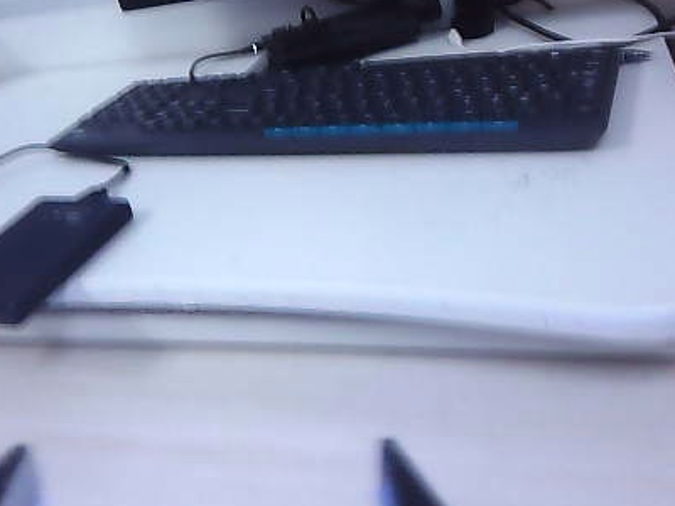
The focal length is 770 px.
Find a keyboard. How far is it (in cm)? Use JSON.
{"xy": [539, 98], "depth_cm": 49.8}
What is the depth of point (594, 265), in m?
0.364
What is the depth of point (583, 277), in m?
0.358
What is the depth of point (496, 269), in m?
0.378
